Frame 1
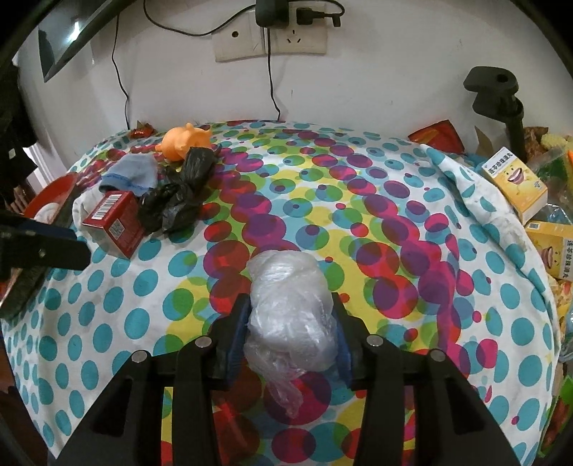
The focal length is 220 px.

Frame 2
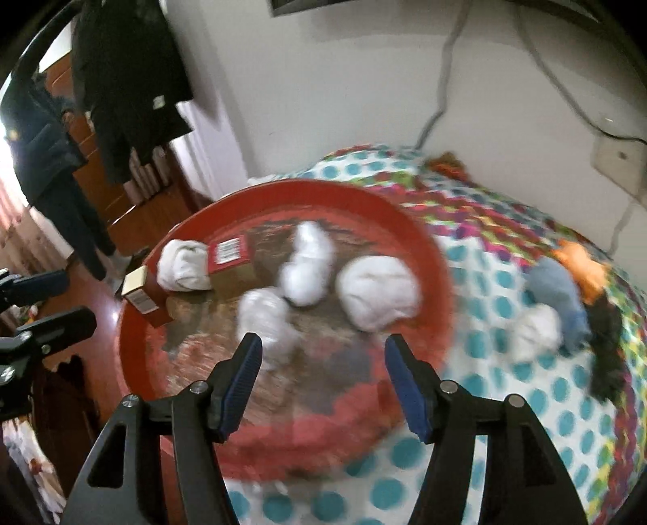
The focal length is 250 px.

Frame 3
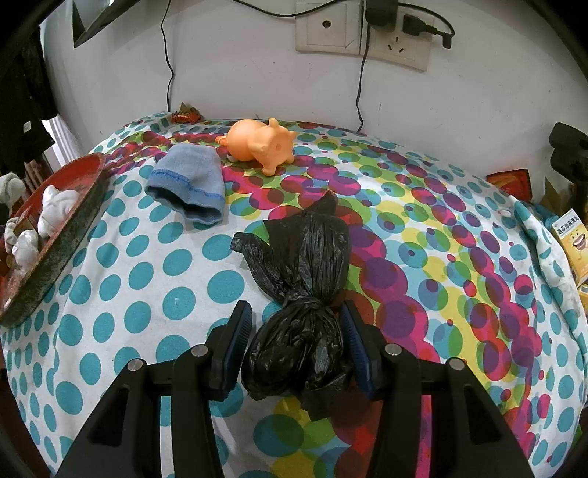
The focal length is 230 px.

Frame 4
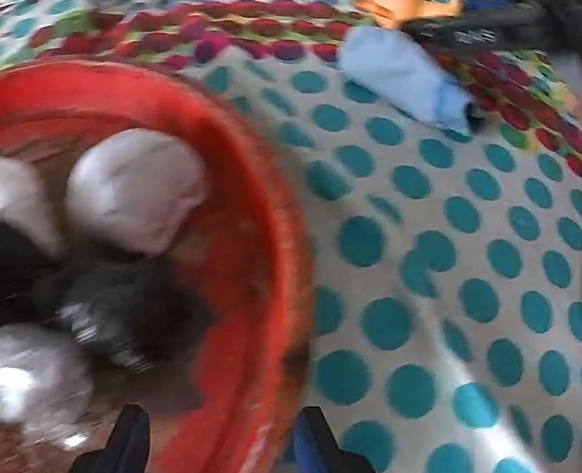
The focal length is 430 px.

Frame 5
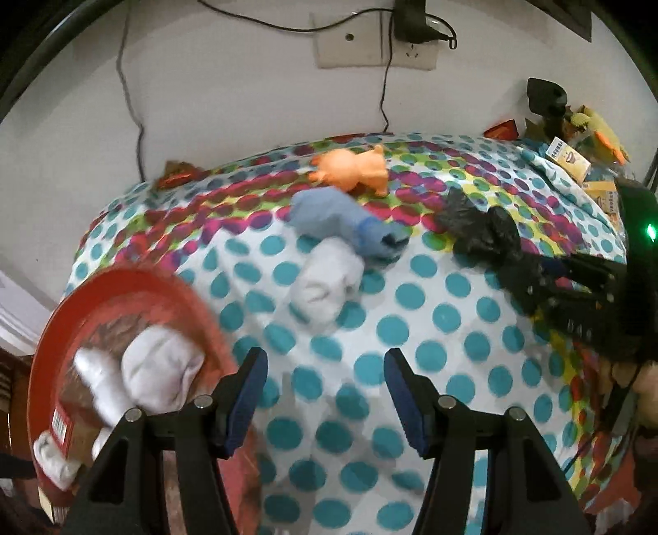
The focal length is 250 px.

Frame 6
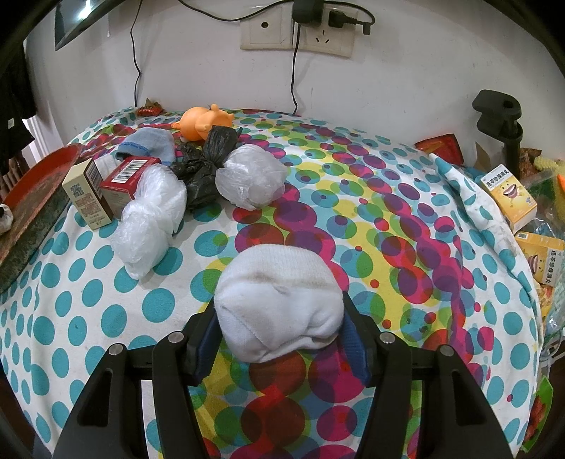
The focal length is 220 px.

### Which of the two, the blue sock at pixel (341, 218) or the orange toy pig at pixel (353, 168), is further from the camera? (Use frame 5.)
The orange toy pig.

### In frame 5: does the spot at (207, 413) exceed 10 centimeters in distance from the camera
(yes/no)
No.

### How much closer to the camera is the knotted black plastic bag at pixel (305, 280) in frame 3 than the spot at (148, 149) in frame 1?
20.2 centimeters.

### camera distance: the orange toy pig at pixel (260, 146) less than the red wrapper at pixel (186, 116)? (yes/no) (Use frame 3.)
Yes.

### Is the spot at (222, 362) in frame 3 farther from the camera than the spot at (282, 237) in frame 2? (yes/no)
No.

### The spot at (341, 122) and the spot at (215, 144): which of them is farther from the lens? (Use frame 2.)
The spot at (215, 144).

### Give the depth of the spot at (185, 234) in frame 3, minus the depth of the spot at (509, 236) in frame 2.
-7.8 centimeters.

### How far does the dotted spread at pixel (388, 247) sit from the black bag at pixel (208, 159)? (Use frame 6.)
16.8 centimeters.

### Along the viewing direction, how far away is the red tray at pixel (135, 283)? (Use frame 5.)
19.8 centimeters.

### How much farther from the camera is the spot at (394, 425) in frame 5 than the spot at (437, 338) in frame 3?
3.1 centimeters.

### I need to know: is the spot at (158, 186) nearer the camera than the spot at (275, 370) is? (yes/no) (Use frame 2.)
No.

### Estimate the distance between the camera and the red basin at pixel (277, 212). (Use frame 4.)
17.4 centimeters.

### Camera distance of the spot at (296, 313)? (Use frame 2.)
21.9 centimeters.

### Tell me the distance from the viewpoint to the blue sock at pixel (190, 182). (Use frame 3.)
15.2 centimeters.

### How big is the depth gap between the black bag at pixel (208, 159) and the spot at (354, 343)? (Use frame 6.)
9.9 centimeters.

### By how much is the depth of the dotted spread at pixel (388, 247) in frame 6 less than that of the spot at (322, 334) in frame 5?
2.6 centimeters.

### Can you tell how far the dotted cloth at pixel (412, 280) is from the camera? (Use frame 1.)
13.0 centimeters.

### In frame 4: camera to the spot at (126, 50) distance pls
28.3 centimeters.

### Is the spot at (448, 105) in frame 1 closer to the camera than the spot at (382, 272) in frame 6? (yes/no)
No.

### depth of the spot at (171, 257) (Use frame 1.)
15.8 centimeters.

